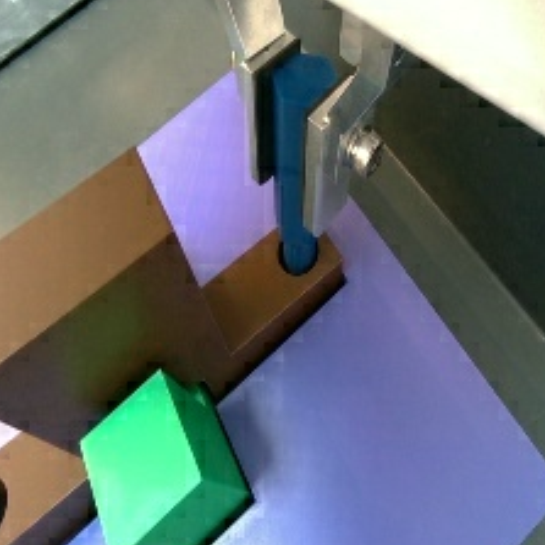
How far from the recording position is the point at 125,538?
10.7 cm

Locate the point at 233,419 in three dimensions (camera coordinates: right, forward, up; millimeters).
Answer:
(-17, 167, -48)

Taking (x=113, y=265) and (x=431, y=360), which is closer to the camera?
(x=113, y=265)

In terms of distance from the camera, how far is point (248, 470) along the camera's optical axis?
0.159 metres

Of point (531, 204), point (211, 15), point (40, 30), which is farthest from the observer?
point (40, 30)

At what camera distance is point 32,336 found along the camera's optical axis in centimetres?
9.8

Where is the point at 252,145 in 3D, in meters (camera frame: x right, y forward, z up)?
(-0.007, 0.134, 0.034)

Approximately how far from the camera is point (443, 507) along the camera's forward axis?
0.142 m

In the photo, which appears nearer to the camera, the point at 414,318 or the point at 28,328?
the point at 28,328

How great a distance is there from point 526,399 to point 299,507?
13.2cm

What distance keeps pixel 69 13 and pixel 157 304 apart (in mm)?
373

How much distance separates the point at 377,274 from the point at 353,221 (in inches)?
0.98

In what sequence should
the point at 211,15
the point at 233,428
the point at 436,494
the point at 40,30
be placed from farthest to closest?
1. the point at 40,30
2. the point at 211,15
3. the point at 233,428
4. the point at 436,494

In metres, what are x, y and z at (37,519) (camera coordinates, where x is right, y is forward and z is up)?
(-0.089, 0.146, -0.071)

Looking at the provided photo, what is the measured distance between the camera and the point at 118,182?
0.114 metres

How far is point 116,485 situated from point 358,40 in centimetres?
11.9

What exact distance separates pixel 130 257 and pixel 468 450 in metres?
0.134

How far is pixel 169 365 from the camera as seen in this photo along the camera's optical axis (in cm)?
13.9

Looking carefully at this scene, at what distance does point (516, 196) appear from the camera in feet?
0.640

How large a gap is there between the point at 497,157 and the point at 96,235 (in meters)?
0.195

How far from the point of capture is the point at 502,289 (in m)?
0.218

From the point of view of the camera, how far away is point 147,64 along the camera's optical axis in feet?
1.106

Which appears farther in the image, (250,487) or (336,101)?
(250,487)
